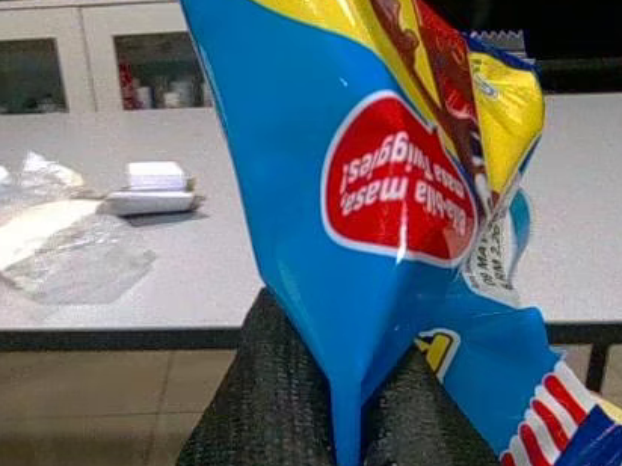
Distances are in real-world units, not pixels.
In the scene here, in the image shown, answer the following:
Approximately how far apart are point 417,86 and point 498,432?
0.071 m

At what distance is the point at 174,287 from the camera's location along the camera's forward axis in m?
0.391

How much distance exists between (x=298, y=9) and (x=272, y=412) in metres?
0.052

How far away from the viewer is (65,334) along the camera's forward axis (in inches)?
13.67

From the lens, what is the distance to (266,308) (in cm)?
8.3

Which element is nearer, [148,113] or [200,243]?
[200,243]

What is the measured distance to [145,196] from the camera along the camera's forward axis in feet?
1.583

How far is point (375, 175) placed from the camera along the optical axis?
0.247ft

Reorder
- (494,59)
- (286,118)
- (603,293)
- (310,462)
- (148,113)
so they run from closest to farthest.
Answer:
(310,462) < (286,118) < (494,59) < (603,293) < (148,113)

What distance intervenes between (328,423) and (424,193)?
3.0 centimetres

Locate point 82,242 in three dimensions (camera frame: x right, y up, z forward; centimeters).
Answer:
(-16.0, -0.7, 42.0)

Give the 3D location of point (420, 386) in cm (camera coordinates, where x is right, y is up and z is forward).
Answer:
(1.3, -1.8, 7.1)

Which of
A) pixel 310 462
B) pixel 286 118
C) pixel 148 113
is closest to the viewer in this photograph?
pixel 310 462

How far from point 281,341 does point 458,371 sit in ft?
0.173

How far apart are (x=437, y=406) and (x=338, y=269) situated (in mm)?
19

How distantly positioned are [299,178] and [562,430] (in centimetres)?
8.7

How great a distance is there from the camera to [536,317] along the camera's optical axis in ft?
0.413

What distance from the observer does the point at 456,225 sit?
0.274 ft

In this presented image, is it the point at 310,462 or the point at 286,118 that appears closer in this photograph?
the point at 310,462

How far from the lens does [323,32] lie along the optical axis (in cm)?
8.1

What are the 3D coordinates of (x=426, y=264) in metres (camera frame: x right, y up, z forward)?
(0.014, -0.004, 0.075)

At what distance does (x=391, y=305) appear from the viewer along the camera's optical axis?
0.228 feet
